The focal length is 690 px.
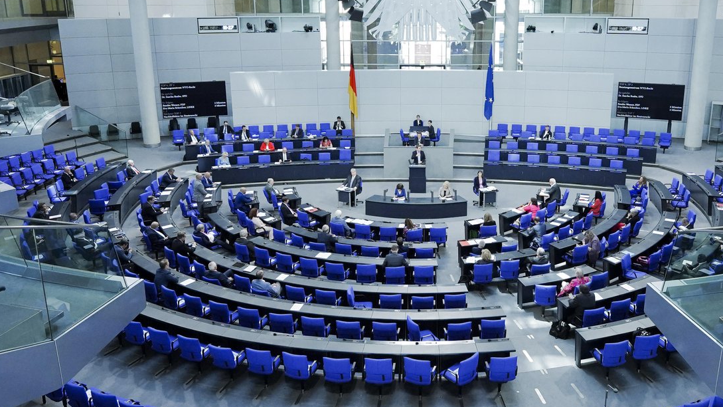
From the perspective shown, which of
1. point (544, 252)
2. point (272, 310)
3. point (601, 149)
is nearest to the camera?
point (272, 310)

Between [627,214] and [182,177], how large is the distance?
13.4m

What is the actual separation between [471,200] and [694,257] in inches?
489

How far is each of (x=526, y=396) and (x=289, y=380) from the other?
3.77m

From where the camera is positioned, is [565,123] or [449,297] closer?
[449,297]

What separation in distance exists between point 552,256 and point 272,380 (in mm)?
6897

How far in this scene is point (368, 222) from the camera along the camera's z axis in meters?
17.1

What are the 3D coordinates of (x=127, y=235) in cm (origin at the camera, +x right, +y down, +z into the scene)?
(-591, 82, 1813)

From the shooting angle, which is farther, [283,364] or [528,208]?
[528,208]

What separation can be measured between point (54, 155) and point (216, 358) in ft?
49.6

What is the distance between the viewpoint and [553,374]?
10.9m

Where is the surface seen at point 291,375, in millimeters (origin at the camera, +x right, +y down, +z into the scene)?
(-1024, 2561, 10297)

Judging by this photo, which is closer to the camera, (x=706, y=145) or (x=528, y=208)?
(x=528, y=208)

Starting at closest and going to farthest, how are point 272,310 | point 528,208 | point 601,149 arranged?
point 272,310
point 528,208
point 601,149

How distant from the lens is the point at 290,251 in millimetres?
14899

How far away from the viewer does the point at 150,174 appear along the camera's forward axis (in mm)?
20754

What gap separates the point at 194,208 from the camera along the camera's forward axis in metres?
18.5

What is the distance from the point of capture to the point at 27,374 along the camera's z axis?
23.2ft

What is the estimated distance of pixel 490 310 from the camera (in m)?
11.7

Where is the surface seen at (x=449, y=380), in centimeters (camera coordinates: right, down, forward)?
(132, 261, 1003)

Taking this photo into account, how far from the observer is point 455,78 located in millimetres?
25716

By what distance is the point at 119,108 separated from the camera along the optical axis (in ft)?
94.8

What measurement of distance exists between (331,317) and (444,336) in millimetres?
1950
